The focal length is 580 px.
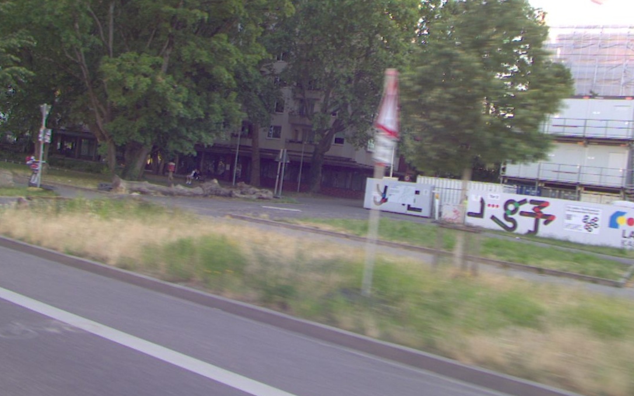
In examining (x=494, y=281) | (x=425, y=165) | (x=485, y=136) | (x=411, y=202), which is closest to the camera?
(x=485, y=136)

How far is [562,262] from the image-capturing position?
15814 millimetres

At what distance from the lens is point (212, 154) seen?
71.5 meters

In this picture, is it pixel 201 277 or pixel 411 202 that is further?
pixel 411 202

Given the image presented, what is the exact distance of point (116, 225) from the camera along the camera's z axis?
1121cm

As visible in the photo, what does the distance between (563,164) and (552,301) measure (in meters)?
31.6

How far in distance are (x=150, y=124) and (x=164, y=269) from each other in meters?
18.8

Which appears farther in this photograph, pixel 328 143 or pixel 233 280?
pixel 328 143

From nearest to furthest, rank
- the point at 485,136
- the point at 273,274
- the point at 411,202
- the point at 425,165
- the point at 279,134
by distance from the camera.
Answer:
the point at 273,274
the point at 485,136
the point at 425,165
the point at 411,202
the point at 279,134

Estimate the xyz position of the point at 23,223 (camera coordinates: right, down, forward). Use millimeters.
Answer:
(-5241, 444, 10310)

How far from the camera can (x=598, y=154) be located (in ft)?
119

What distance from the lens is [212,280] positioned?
7814 mm

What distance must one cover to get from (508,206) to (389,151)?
76.7 ft

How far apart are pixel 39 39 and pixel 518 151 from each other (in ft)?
74.7

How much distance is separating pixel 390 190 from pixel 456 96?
28.6 meters

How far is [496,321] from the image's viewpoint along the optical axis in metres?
6.34

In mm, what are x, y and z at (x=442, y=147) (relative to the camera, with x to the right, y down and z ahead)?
(2125, -821, 9753)

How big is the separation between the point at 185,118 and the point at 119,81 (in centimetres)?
301

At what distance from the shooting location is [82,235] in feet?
32.1

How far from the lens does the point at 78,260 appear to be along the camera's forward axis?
838 cm

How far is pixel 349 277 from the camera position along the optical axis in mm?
8001

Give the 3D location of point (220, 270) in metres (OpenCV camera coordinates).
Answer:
(-1.34, 0.96, 7.96)

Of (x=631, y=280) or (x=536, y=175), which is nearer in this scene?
(x=631, y=280)
